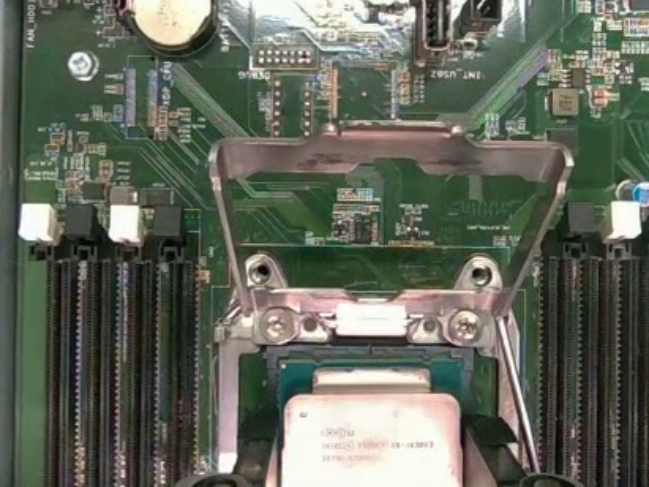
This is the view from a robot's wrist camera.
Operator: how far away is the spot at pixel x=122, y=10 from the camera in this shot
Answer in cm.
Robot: Approx. 15.1 cm.
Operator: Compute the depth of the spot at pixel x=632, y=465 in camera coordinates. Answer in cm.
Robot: Approx. 16.0 cm.
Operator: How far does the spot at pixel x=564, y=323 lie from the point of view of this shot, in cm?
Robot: Approx. 15.9 cm.
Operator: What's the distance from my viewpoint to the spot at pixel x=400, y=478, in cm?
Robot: Approx. 15.4 cm.
